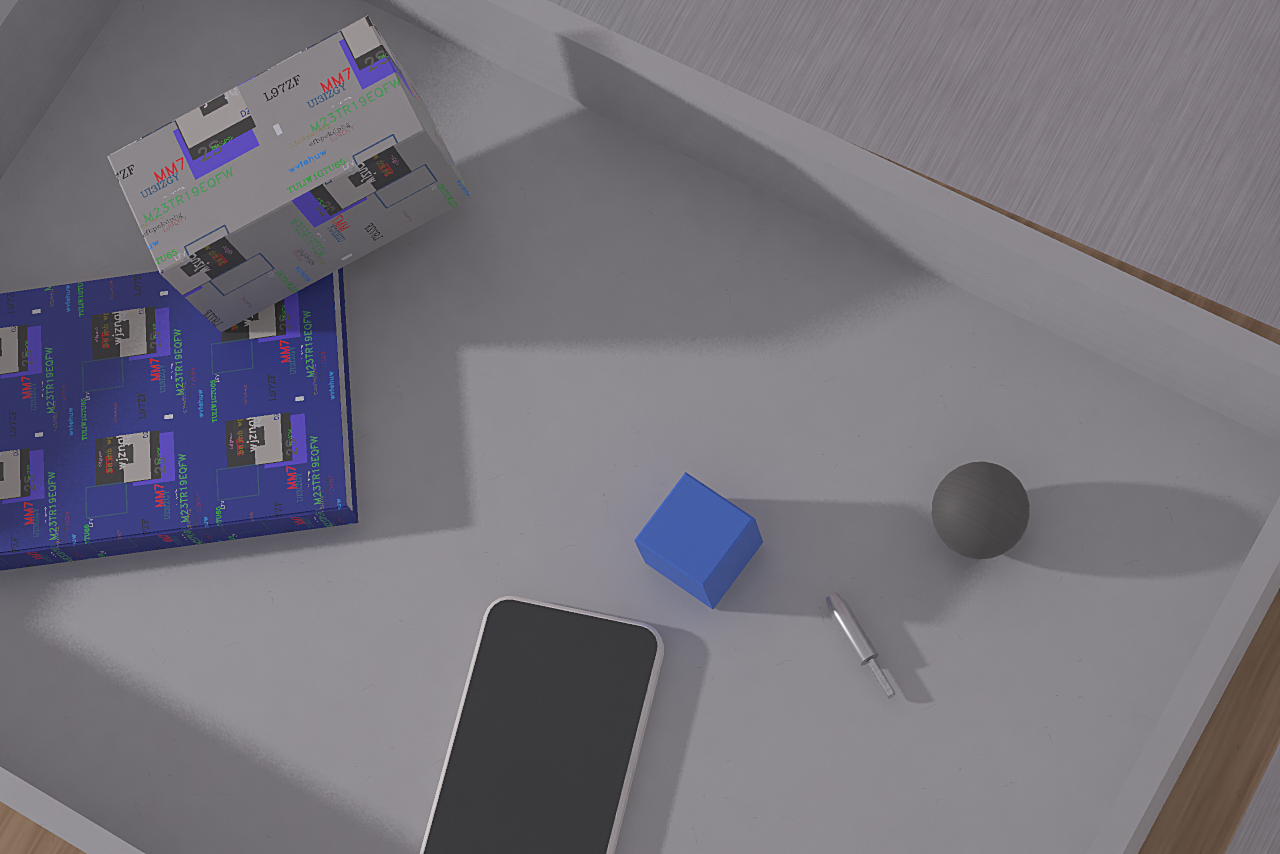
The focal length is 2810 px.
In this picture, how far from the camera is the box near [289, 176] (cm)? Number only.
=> 115.0
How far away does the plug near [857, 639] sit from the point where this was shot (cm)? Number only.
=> 114.8
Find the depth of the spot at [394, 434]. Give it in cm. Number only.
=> 121.6
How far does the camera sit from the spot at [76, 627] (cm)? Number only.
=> 120.7
